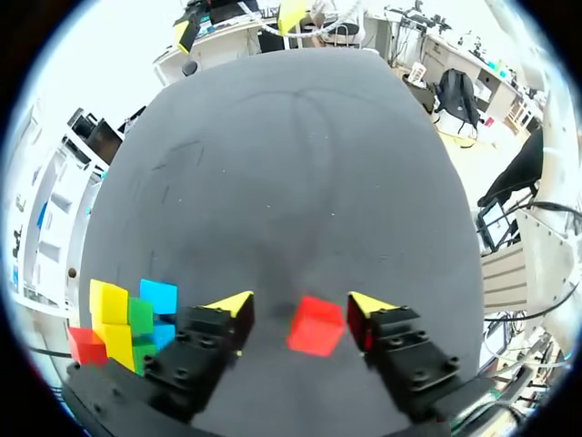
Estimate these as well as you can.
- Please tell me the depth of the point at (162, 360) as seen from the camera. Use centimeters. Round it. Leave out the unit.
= 4
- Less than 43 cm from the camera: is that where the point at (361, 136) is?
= Yes.
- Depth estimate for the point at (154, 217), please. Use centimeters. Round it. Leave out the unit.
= 20
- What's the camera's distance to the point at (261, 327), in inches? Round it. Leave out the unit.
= 6
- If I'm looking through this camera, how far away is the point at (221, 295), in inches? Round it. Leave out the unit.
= 6
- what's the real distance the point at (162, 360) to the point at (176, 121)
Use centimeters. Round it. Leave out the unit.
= 39
